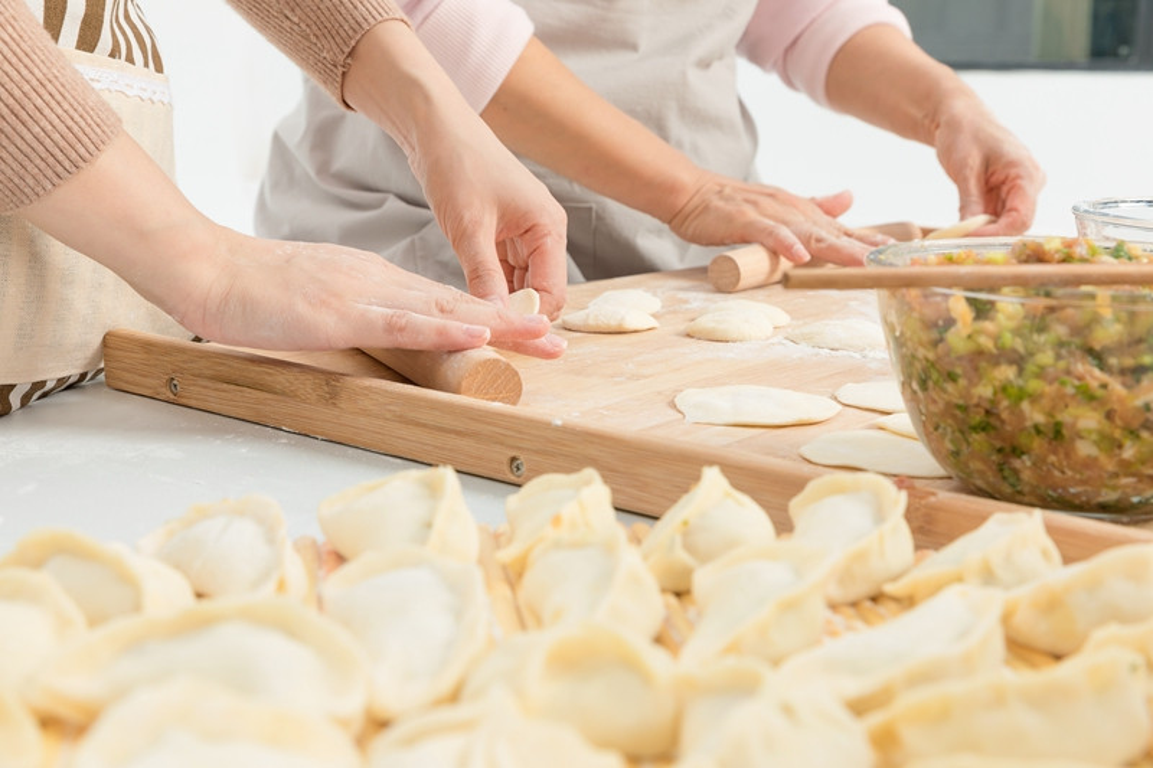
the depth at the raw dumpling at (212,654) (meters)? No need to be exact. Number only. 0.53
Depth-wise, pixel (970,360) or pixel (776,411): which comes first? pixel (970,360)
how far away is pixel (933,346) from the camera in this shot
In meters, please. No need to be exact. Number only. 0.65
